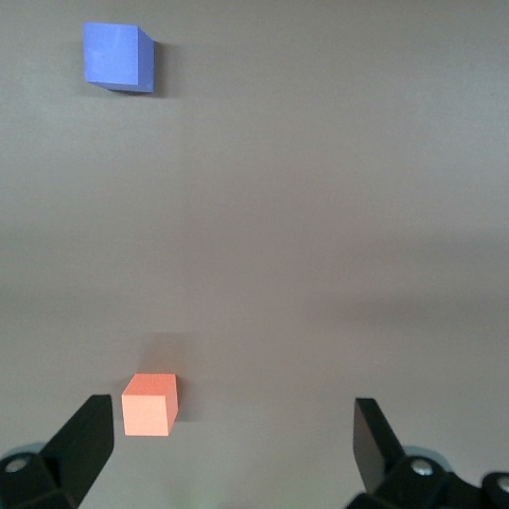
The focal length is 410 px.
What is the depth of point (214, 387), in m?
0.610
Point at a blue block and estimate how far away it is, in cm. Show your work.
Location: (117, 50)
Endpoints: (84, 57), (153, 57)
Span in pixels = 153 - 84 = 69 px
Actual span ≈ 7.7 cm
Distance = focal length × actual span / span in pixels = 410 × 7.7 / 69 = 45.8 cm
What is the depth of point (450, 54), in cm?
49.4
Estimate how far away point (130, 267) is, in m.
0.566
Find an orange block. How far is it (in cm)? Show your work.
Location: (150, 395)
Endpoints: (150, 373), (150, 435)
Span in pixels = 435 - 373 = 62 px
Actual span ≈ 8.4 cm
Distance = focal length × actual span / span in pixels = 410 × 8.4 / 62 = 55.5 cm
